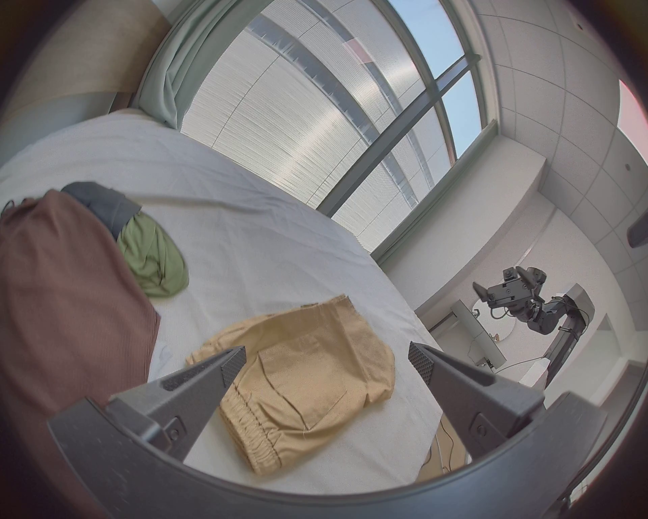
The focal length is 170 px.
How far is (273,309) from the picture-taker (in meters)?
0.326

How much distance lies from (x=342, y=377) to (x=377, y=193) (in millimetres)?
1681

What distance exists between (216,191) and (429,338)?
131.6 centimetres

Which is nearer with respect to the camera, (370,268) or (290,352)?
(290,352)

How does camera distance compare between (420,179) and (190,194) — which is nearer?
(190,194)

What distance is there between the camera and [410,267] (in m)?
2.023

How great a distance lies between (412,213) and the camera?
1974 mm

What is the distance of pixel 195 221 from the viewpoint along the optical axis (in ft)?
1.083

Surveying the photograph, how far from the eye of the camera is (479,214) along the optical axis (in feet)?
5.222

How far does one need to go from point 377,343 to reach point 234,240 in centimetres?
46.2

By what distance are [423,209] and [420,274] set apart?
78.7cm

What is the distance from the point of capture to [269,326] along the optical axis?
233mm

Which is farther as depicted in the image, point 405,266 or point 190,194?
point 405,266

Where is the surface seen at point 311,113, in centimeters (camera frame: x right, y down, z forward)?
(-8.4, -98.1, 96.2)

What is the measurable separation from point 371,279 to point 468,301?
2.138m

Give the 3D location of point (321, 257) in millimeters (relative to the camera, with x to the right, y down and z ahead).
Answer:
(-11, -7, 687)

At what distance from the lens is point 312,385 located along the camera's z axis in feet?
0.733

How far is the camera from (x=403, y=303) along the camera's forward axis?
43.03 inches

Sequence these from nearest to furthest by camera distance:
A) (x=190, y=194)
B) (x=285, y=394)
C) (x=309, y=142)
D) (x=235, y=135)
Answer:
(x=285, y=394), (x=190, y=194), (x=235, y=135), (x=309, y=142)

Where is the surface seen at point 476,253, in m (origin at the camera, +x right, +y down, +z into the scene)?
(1.719, -0.072, 1.581)

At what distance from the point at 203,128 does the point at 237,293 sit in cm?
107.0

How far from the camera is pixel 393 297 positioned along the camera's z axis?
3.305ft

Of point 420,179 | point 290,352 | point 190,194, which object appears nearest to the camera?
point 290,352
